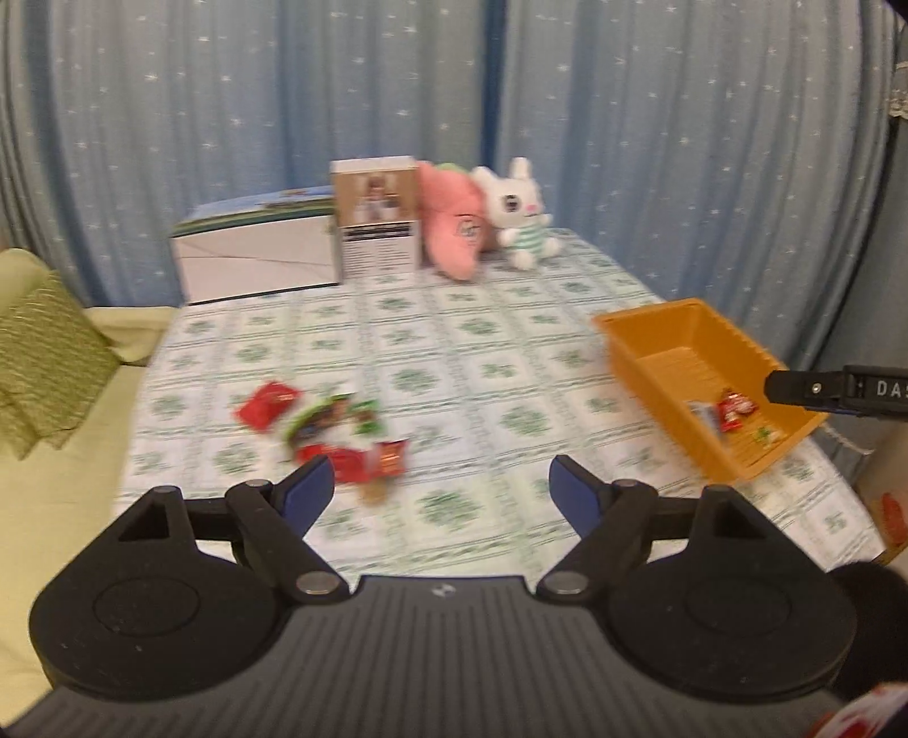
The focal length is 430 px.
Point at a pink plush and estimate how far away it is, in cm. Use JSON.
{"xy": [455, 226], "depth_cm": 68.5}
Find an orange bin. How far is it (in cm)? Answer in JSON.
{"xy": [676, 355], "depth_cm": 53.5}
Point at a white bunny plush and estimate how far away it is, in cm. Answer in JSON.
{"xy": [512, 201], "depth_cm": 66.1}
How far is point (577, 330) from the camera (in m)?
0.577
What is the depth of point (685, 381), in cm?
49.1
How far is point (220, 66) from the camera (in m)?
0.683
